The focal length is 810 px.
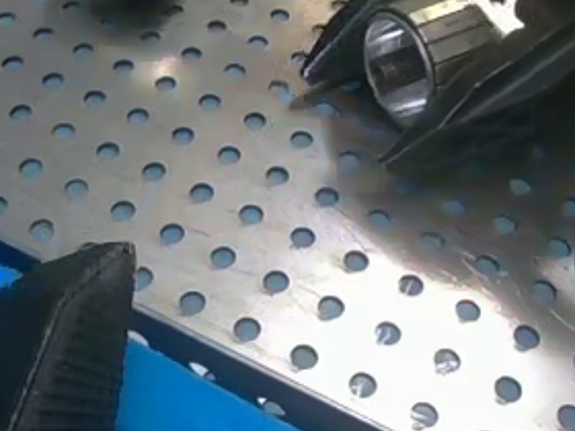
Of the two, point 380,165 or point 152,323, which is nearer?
point 152,323

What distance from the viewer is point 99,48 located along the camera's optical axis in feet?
0.82

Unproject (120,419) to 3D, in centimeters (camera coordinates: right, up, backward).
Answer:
(-2.4, -2.9, -11.5)

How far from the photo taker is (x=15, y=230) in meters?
0.21

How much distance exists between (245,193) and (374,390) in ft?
0.21

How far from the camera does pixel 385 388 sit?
188mm

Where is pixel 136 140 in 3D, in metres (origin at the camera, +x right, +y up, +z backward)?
(-0.042, 0.021, -0.227)

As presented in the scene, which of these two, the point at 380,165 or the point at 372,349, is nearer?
the point at 372,349

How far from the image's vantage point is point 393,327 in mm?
198

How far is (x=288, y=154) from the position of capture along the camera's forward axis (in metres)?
0.23

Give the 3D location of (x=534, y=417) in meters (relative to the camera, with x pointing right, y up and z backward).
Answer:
(0.056, -0.046, -0.186)

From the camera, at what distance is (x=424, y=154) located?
21.8cm

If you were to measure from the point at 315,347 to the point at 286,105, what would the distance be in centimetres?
7.8

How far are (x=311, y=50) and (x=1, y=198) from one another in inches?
3.96

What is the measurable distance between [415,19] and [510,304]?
0.259 feet

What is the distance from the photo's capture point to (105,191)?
21.5 cm

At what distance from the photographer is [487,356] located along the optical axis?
0.638ft

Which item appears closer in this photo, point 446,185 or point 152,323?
point 152,323

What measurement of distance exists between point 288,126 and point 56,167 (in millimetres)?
66

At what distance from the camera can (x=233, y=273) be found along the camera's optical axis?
0.667 ft

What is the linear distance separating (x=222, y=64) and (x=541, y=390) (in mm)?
131
